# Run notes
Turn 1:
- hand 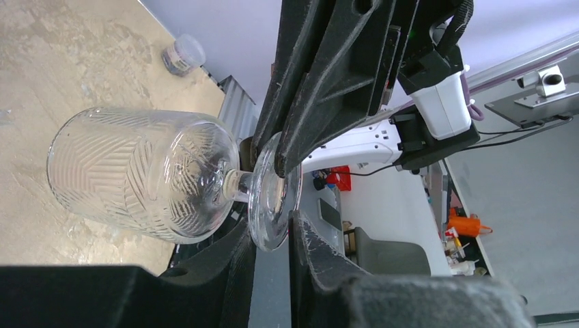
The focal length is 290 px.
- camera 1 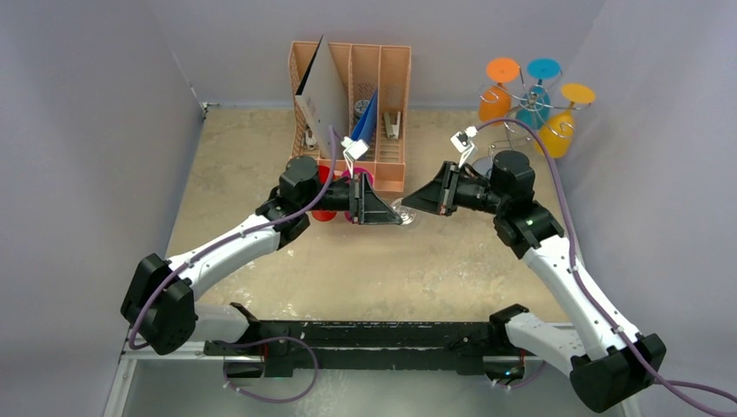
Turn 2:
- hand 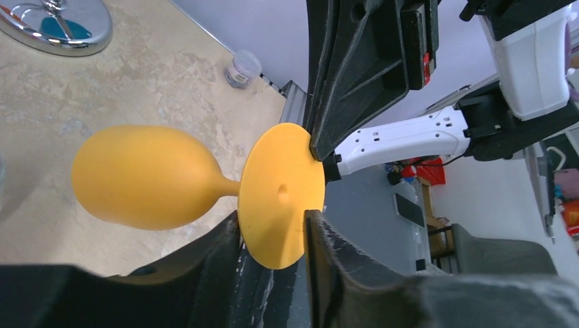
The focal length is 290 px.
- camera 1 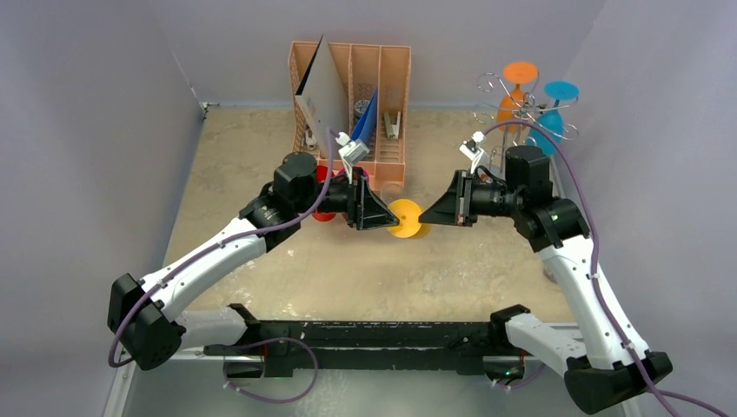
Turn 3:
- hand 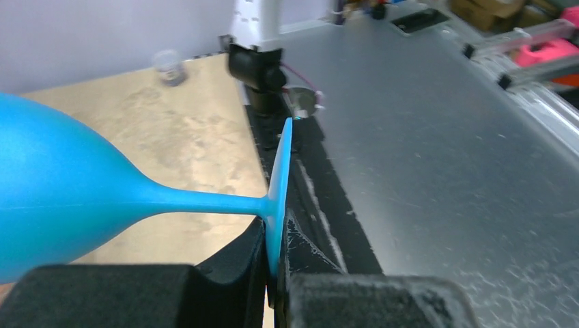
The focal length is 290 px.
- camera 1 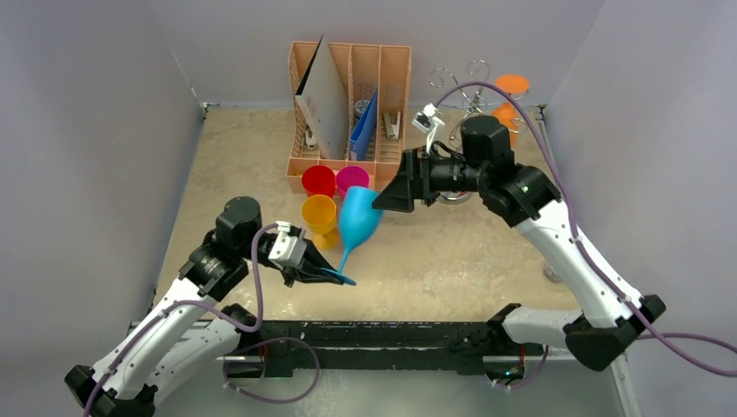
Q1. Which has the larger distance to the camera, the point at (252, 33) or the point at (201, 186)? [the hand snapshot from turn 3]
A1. point at (201, 186)

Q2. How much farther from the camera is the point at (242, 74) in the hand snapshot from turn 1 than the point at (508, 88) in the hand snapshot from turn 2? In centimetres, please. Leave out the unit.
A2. 37.1

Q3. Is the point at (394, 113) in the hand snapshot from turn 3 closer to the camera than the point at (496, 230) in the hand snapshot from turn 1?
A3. Yes

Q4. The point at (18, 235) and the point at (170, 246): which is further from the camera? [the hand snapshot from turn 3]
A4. point at (170, 246)

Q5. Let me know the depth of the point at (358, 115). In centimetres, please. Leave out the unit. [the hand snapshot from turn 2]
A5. 18.3

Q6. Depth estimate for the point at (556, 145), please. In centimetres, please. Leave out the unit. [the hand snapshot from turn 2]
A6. 245.8

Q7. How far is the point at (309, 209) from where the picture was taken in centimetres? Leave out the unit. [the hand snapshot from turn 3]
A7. 44.8

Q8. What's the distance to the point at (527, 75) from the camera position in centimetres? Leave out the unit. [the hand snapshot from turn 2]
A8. 31.0

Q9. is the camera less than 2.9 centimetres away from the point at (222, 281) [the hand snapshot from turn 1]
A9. No

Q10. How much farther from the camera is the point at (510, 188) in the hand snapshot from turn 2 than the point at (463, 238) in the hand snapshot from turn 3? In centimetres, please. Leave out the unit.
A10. 195.1

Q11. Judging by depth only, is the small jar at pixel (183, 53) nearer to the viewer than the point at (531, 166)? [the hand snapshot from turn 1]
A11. Yes

